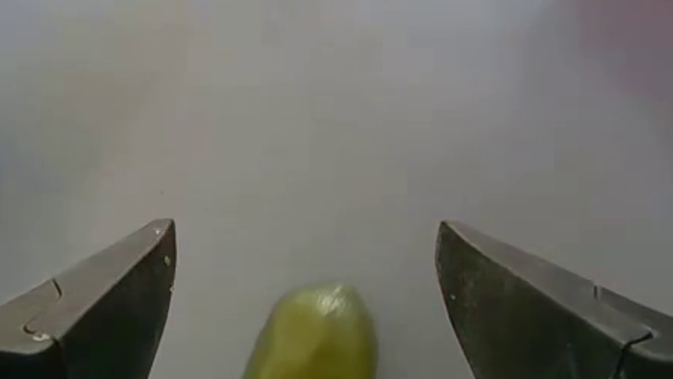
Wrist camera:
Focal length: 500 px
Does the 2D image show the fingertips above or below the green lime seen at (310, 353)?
above

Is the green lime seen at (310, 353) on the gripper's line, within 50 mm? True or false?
false

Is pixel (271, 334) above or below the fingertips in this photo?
below

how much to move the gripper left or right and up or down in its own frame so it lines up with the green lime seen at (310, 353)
right by 0.007 m, down by 0.077 m

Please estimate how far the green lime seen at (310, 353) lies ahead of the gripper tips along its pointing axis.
0.052 m

